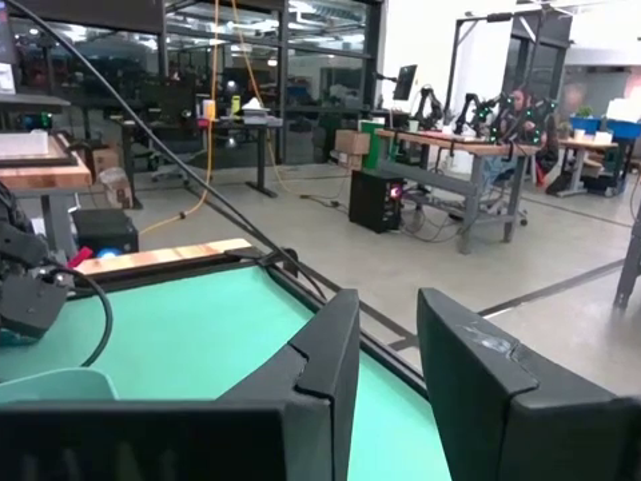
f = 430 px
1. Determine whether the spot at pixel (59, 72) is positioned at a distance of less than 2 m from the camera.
no
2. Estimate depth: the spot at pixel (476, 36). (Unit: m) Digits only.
3.7
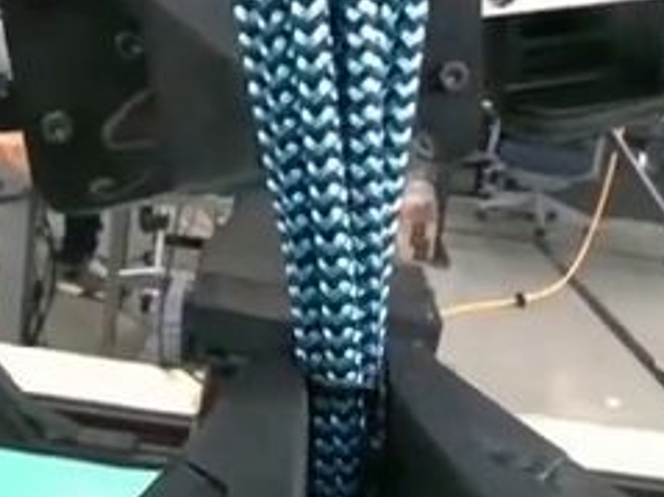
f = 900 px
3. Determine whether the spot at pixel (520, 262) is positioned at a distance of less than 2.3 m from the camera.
no
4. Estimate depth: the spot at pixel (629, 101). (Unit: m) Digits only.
0.2
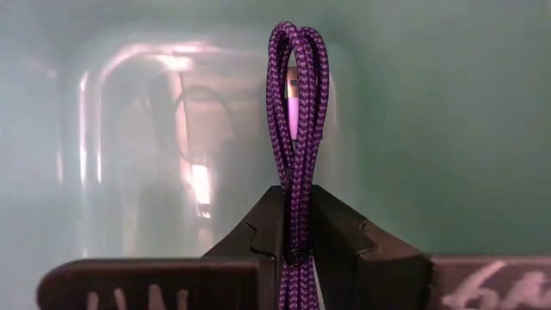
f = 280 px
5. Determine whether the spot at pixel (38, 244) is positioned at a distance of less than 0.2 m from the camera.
yes
